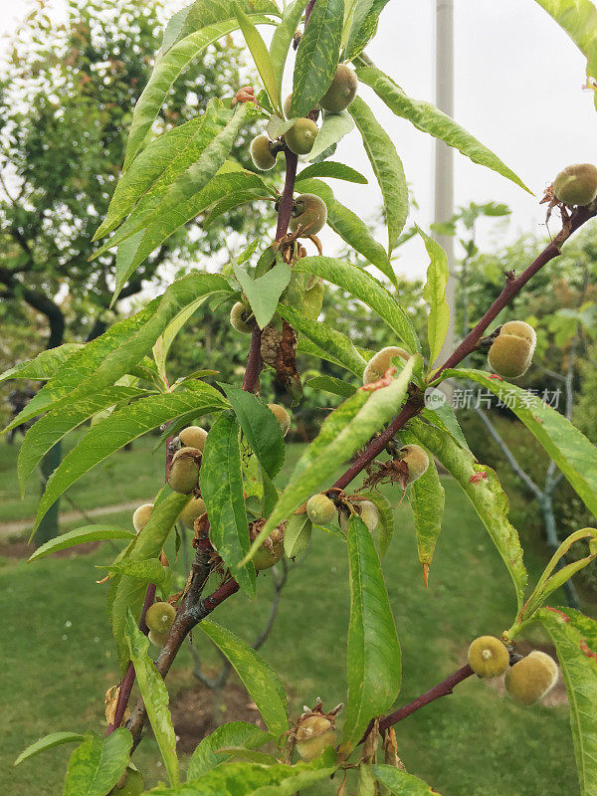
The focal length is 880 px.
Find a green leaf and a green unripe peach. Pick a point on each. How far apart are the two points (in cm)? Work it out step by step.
Green leaf: at (368, 638), depth ≈ 37.1 cm
Green unripe peach: at (531, 678), depth ≈ 39.6 cm
Gap across the image ≈ 8.0 cm
Depth gap = 39.6 - 37.1 = 2.5 cm
Straight-line distance = √(gap across the image² + depth gap²) = √(8.0² + 2.5²) = 8.4 cm
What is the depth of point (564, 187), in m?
0.377
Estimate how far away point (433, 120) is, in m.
0.416
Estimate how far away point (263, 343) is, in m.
0.429
